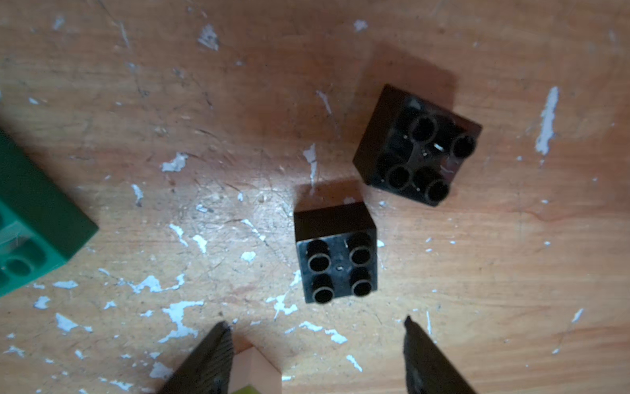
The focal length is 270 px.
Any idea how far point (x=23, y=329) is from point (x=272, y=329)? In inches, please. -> The distance separating point (x=23, y=329) and point (x=272, y=329) is roughly 4.6 inches.
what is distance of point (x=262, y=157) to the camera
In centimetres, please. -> The depth of point (x=262, y=157) is 10.4 centimetres.
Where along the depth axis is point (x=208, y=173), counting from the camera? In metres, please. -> Along the camera's viewing axis, point (x=208, y=173) is 0.105 metres out.
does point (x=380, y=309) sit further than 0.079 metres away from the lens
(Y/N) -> Y
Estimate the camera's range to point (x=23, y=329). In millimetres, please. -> The z-distance from the camera to point (x=23, y=329) is 129 millimetres.
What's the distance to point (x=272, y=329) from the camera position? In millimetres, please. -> The distance from the camera to point (x=272, y=329) is 149 millimetres.
